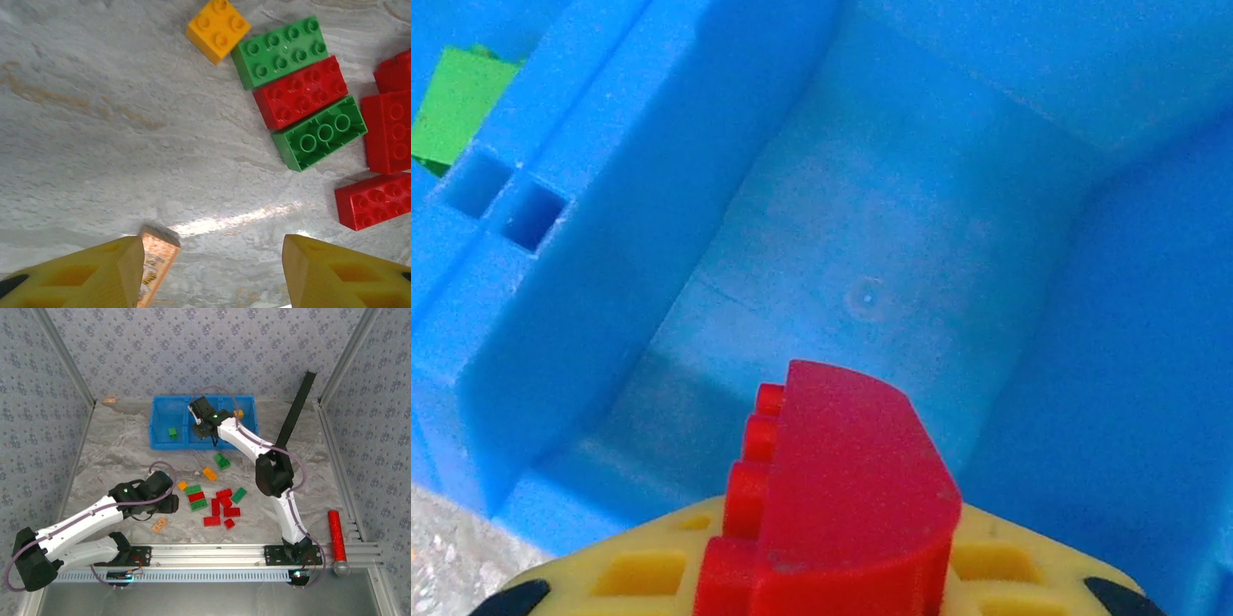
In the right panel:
> Now determine: the point at x=504, y=41 or the green brick at pixel x=455, y=103, which is farther from the camera? Reply in plain English.
Between the point at x=504, y=41 and the green brick at pixel x=455, y=103, the more distant from the lens is the point at x=504, y=41.
> The blue bin tray at pixel x=1018, y=227 or the red brick at pixel x=842, y=506: which one is farther away from the camera? Reply in plain English.
From the camera's viewpoint, the farther of the blue bin tray at pixel x=1018, y=227 and the red brick at pixel x=842, y=506 is the blue bin tray.
> What's the depth of the point at x=539, y=341 in this frame? Round it. Reply in plain English.
From where the picture was taken, the point at x=539, y=341 is about 0.11 metres away.
> How much further away from here is the point at x=798, y=335 than the point at x=642, y=176? Round it. Reply in plain English.
Along the optical axis, the point at x=798, y=335 lies beyond the point at x=642, y=176 by 0.09 metres.
> I want to know how far the point at x=572, y=156 is from the camera. Round it. Reply in plain English.
The camera depth at the point at x=572, y=156 is 0.10 metres.
> So how far away from us is the point at x=758, y=366 in this picture? Round it. Reply in plain English.
Along the camera's viewing axis, the point at x=758, y=366 is 0.20 metres out.
> Work out how far the point at x=557, y=328 is from the camera's viewpoint. Round it. Reply in plain English.
The range from the camera to the point at x=557, y=328 is 0.11 metres.
> Now find how far the green brick at pixel x=455, y=103 is from the point at x=504, y=41. Round it. Reply in plain English.
As the crow flies, the point at x=504, y=41 to the green brick at pixel x=455, y=103 is 0.05 metres.
